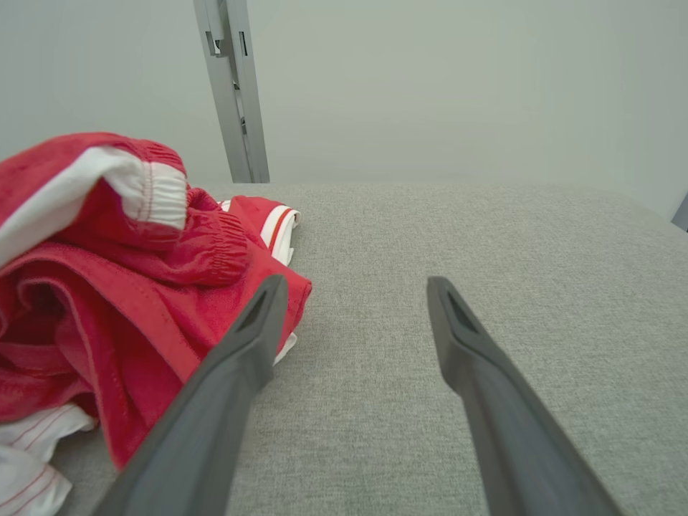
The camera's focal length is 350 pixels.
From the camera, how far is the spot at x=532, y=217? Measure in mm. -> 341 mm
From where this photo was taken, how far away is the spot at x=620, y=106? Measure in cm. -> 64 cm
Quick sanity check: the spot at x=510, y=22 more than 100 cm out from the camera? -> no
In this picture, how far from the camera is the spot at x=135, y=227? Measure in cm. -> 13 cm
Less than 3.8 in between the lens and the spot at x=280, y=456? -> no
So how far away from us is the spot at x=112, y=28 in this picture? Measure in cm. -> 55 cm
